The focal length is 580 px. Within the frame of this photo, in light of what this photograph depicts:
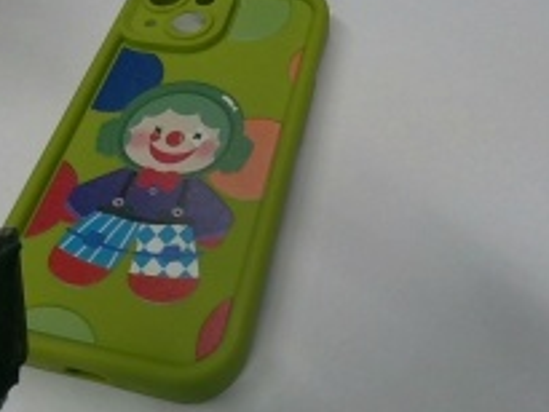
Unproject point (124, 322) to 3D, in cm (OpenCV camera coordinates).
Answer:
(-3.8, 3.0, 14.6)

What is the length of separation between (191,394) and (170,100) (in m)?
0.093

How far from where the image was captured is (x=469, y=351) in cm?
14.7

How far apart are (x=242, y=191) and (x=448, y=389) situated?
7.4 centimetres

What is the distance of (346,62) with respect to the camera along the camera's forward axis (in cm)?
20.5

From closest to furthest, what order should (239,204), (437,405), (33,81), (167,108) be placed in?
(437,405), (239,204), (167,108), (33,81)

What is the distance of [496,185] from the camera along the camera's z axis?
0.174 m

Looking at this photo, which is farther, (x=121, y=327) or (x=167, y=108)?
(x=167, y=108)

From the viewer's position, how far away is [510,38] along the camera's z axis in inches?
8.19

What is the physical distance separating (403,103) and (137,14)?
0.101m

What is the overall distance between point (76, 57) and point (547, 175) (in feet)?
0.547

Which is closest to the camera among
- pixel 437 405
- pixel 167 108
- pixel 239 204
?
pixel 437 405

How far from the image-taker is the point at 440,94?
7.68 inches

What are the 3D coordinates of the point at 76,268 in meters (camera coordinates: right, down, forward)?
(-0.053, 0.017, 0.155)

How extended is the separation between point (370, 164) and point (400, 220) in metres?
0.021

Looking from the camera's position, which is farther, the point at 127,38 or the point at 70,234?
the point at 127,38

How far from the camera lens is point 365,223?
0.169 meters

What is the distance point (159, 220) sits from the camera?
0.162 meters

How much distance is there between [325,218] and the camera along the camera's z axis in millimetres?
171

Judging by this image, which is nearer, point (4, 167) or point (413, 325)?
point (413, 325)

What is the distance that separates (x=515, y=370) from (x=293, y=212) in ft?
0.234

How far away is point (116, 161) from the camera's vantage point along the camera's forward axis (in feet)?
0.570

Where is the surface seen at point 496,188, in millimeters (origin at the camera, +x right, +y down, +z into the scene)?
(65, -5, 174)
